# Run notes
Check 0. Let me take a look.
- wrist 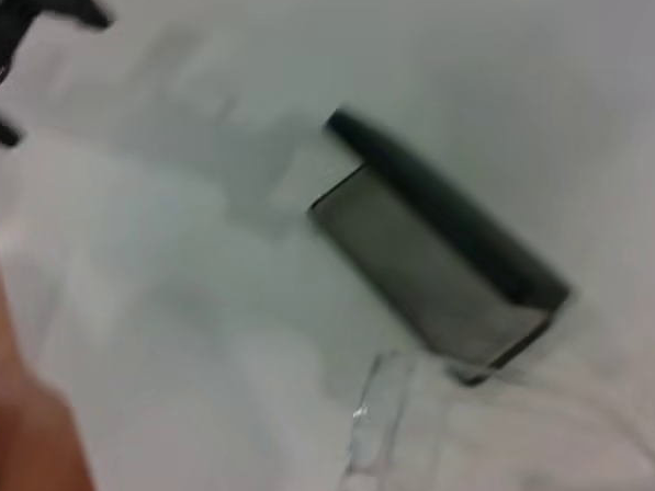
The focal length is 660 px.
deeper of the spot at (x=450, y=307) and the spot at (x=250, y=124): spot at (x=250, y=124)
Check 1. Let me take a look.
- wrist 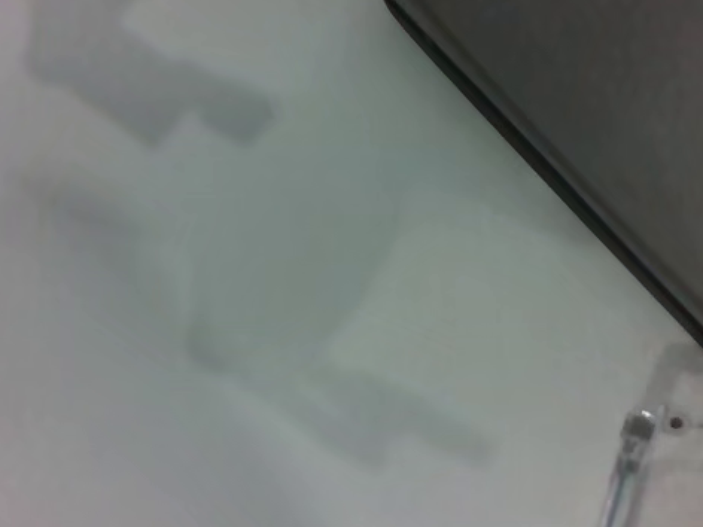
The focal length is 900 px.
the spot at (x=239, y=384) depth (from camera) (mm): 242
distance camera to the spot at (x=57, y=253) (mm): 263
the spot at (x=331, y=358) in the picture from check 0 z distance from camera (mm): 405
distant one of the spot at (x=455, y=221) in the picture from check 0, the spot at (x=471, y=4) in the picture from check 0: spot at (x=471, y=4) in the picture from check 0
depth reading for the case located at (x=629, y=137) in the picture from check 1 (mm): 218
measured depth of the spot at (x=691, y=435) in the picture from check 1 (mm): 210
